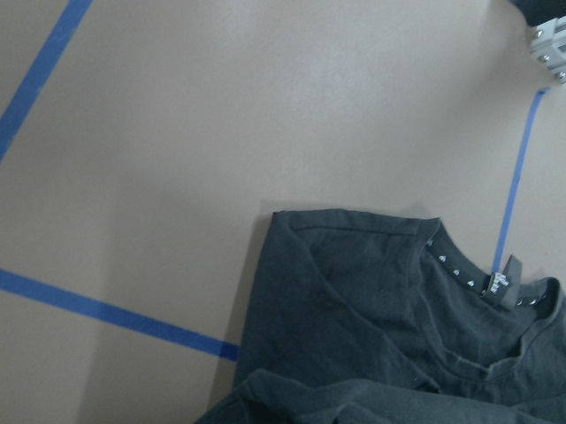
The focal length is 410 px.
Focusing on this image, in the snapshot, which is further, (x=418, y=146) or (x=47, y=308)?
(x=418, y=146)

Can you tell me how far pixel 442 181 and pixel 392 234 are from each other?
0.263ft

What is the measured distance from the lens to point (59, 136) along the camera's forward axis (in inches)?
9.07

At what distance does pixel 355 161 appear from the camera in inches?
12.75

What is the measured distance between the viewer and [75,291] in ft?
0.75

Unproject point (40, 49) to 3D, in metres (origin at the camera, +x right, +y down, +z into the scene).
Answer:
(-0.136, -0.092, 0.228)

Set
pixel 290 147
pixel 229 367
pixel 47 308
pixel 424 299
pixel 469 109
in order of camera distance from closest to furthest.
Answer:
pixel 47 308
pixel 229 367
pixel 290 147
pixel 424 299
pixel 469 109

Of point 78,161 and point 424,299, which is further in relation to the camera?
point 424,299

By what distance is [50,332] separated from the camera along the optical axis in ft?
0.73

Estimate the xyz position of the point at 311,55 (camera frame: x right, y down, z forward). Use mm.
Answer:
(21, -120, 310)

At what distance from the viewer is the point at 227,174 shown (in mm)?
275

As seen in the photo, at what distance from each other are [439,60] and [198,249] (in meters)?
0.28

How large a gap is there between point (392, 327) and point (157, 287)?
0.605ft

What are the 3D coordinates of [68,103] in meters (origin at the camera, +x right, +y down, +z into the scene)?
(-0.122, -0.063, 0.233)

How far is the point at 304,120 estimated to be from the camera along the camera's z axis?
0.998 ft

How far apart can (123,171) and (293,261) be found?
123 mm

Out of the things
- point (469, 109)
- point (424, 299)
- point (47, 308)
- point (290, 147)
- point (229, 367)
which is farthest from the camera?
point (469, 109)

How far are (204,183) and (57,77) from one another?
10.2cm

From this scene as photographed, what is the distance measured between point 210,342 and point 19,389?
0.10 m

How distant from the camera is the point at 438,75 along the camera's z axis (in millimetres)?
371

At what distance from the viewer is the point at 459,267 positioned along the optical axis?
0.37 metres

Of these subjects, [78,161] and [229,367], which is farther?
[229,367]

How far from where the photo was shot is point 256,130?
0.939ft
